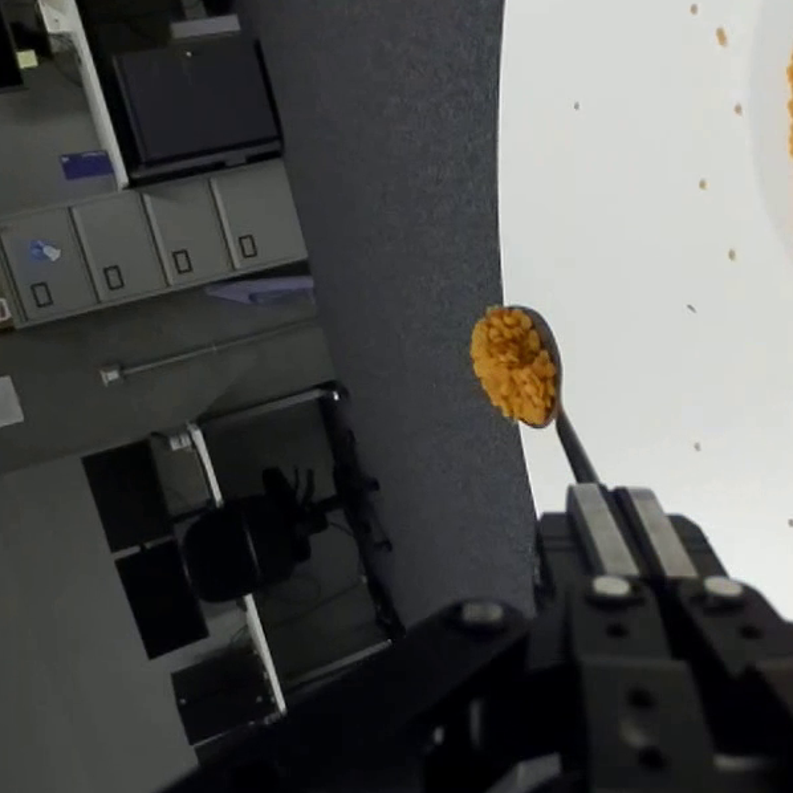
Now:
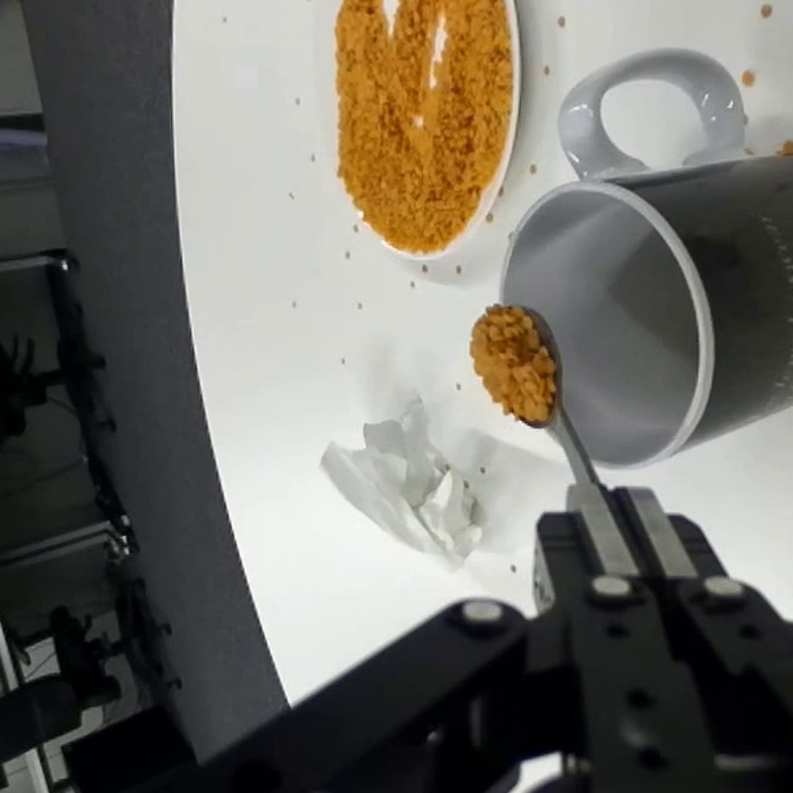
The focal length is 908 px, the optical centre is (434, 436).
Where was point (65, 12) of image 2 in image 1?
[323, 163]
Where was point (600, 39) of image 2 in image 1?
out of view
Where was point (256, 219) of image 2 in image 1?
[631, 342]
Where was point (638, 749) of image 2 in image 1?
on the gripper
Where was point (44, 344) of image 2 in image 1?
[322, 472]
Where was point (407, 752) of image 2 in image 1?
on the gripper
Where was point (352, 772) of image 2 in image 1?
on the gripper
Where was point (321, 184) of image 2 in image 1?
[749, 288]
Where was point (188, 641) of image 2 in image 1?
hidden
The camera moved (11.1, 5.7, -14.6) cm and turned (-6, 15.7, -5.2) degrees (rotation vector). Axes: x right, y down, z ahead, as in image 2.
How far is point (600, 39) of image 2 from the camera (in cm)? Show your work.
Match in image 1: out of view, so can't triangulate
Estimated depth ≈ 37.2 cm
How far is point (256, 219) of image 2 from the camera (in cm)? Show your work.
Match in image 1: (631, 342)
Lens distortion: small
Corrected for the turn = (631, 342) rotated by (6, -15.7, 5.2) degrees = (392, 254)
Disparity in x = 392 − 256 = 136 px
Pixels from centre = 392 − 434 = -42 px
Depth = (focal length × move right − pixels from centre × move ahead) / disparity = (908 × 11.1 − (-42) × (-14.6)) / 136 = (10078.8 − 613.2) / 136 = 9465.6 / 136 = 69.6 cm
